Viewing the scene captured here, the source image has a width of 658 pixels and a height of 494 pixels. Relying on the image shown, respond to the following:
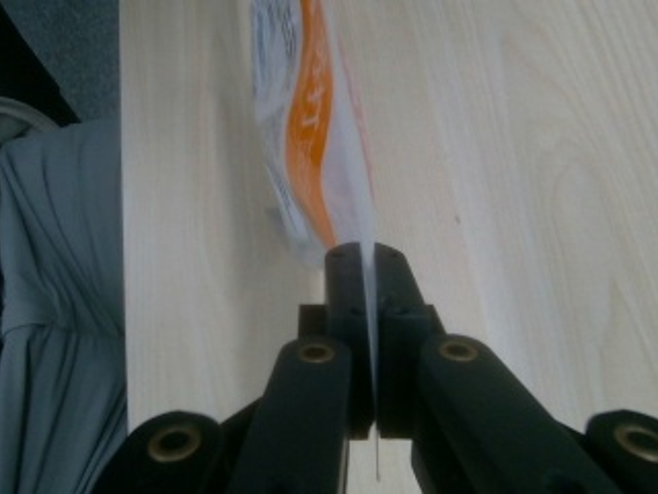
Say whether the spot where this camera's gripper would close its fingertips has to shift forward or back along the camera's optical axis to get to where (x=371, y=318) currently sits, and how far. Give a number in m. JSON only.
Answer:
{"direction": "back", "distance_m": 0.029}

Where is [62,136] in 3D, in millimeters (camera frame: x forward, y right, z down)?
(351, -214, -88)

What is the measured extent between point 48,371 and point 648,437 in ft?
1.064

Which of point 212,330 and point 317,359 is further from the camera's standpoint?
point 212,330

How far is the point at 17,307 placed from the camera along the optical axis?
0.900 feet

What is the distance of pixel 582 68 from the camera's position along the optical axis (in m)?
0.268

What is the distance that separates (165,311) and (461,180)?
0.591 feet

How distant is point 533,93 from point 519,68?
1.9cm

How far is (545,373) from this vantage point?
0.222m

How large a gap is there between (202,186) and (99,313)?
0.146 m

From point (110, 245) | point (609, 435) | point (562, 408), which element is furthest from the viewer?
point (110, 245)

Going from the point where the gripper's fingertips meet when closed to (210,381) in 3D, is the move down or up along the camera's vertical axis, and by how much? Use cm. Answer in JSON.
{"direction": "down", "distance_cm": 6.2}

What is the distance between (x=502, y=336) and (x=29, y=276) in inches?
11.60

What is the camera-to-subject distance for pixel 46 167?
0.334 meters

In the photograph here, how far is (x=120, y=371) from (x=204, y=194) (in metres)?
0.153

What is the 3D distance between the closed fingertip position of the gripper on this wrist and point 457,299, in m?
0.138

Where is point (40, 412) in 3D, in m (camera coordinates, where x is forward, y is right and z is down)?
(0.280, -0.186, 0.107)

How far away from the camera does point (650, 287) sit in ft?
0.753

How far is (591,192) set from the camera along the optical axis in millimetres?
246

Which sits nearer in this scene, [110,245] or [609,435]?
[609,435]

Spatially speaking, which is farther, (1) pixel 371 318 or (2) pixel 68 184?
(2) pixel 68 184

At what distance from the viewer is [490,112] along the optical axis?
10.41 inches

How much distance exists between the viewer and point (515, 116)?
0.861 feet

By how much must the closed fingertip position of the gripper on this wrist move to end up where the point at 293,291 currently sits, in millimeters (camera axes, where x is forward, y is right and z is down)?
(128, -26, 15)

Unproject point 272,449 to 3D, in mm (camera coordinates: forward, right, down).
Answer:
(52, -7, 24)

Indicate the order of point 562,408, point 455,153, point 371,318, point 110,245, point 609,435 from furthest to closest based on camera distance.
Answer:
1. point 110,245
2. point 455,153
3. point 562,408
4. point 371,318
5. point 609,435

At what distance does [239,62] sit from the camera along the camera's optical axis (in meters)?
0.281
